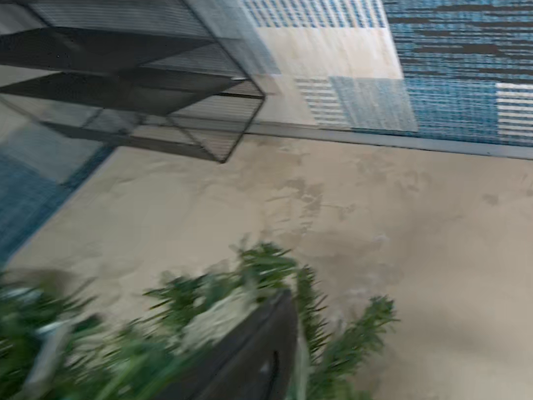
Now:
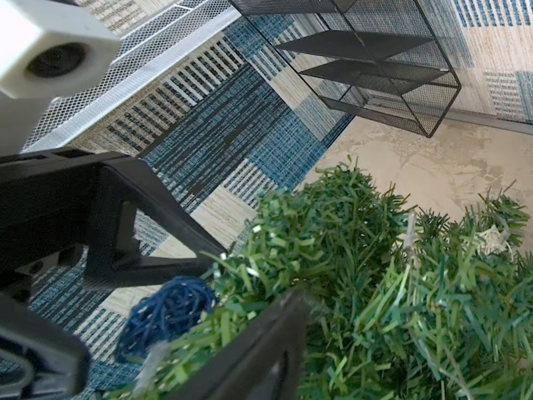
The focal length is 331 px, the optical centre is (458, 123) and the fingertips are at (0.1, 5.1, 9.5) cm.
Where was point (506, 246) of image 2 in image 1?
[250, 311]
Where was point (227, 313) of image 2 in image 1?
out of view
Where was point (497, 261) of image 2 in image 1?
[189, 362]
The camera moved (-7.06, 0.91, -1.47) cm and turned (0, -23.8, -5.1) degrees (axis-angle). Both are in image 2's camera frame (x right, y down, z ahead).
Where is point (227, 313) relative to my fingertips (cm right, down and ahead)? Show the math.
Same point in image 1: out of view, so can't triangulate
Depth by eye ~ 12.9 cm
Right of the camera ~ -9.0 cm
Down from the camera ~ 6.9 cm
Offset = (right, down, depth) - fingertips = (-9.0, 6.9, 12.9) - (0.1, 5.1, 9.5) = (-9.1, 1.8, 3.4) cm
Is that point where the fingertips would close? no
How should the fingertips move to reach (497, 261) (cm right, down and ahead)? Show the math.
Same point in image 1: (189, 362)
Lens distortion: small
Corrected for the turn = (189, 362) rotated by (0, 23.8, 5.1) degrees = (353, 299)
Shift in x = 353 - 497 = -144 px
Pixels from centre = 353 - 458 = -105 px
Depth = (focal length * move right - pixels from centre * move ahead) / shift = (331 * (-7.06) - (-105) * (-1.47)) / (-144) = (-2336.86 - 154.35) / (-144) = -2491.21 / (-144) = 17.3 cm
Right of the camera ~ 2.0 cm
Down from the camera ~ 6.7 cm
Offset = (right, down, depth) - fingertips = (2.0, 6.7, 17.3) - (0.1, 5.1, 9.5) = (1.9, 1.6, 7.8) cm
Is that point where the fingertips would close? no
